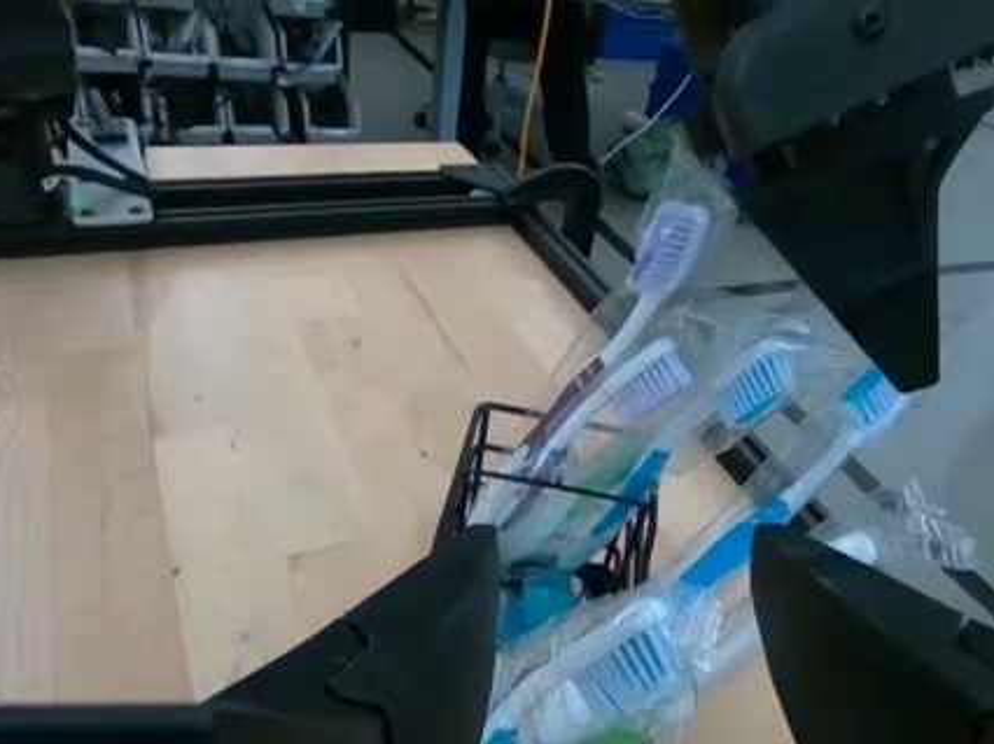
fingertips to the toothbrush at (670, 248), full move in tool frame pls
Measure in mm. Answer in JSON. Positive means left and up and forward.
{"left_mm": -25, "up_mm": 25, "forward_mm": 134}
